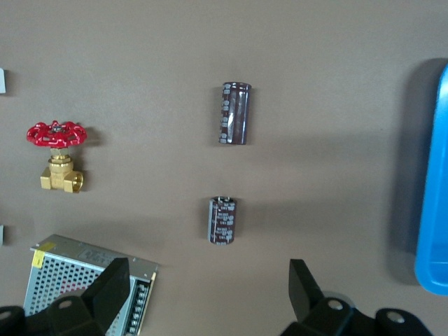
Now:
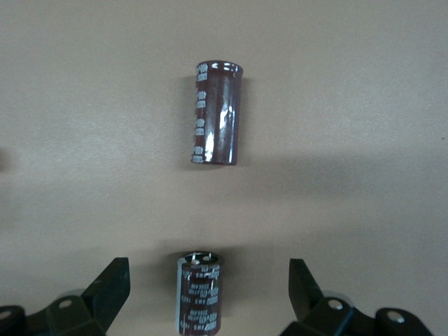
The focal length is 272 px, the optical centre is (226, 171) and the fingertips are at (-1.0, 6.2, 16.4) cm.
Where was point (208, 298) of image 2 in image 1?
[227, 221]
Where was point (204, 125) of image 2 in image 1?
[227, 121]
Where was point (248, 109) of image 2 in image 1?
[254, 108]
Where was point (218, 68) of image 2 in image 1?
[236, 87]
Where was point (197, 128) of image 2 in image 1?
[222, 122]
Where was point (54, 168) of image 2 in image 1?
[133, 144]
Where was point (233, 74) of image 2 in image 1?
[245, 90]
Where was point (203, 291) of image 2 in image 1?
[224, 217]
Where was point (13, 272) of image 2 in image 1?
[110, 206]
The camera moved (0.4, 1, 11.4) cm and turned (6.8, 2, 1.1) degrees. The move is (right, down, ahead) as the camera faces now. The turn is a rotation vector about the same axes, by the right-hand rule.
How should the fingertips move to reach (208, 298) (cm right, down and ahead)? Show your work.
Match in image 1: (227, 221)
Lens distortion: small
With the camera's turn undone = (227, 221) rotated by (-6.8, -2, -1.1) degrees = (219, 255)
Parallax in y = 255 - 298 = -43 px
Pixels from centre = 255 - 171 = 84 px
Depth = (focal length * move down - pixels from centre * move ahead) / parallax = (272 * 1 - 84 * 11.4) / (-43) = (272 - 957.6) / (-43) = -685.6 / (-43) = 15.9 cm
Right of the camera = (x - centre x) * depth / focal length = (208 - 226) * 15.9 / 272 = -1.1 cm
Down from the camera = (y - centre y) * depth / focal length = (298 - 171) * 15.9 / 272 = 7.4 cm
Offset = (right, down, depth) - fingertips = (-1.1, 7.4, 15.9) - (-1.0, 6.2, 16.4) = (-0.1, 1.2, -0.5) cm
Between the fingers? maybe
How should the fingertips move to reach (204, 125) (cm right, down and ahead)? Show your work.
Match in image 1: (227, 121)
Lens distortion: small
With the camera's turn undone = (227, 121) rotated by (-6.8, -2, -1.1) degrees = (217, 154)
Parallax in y = 154 - 125 = 29 px
Pixels from centre = 154 - 171 = -17 px
Depth = (focal length * move down - pixels from centre * move ahead) / parallax = (272 * 1 - (-17) * 11.4) / 29 = (272 - (-193.8)) / 29 = 465.8 / 29 = 16.1 cm
Right of the camera = (x - centre x) * depth / focal length = (204 - 226) * 16.1 / 272 = -1.3 cm
Down from the camera = (y - centre y) * depth / focal length = (125 - 171) * 16.1 / 272 = -2.7 cm
Offset = (right, down, depth) - fingertips = (-1.3, -2.7, 16.1) - (-1.0, 6.2, 16.4) = (-0.3, -8.9, -0.3) cm
Between the fingers? no
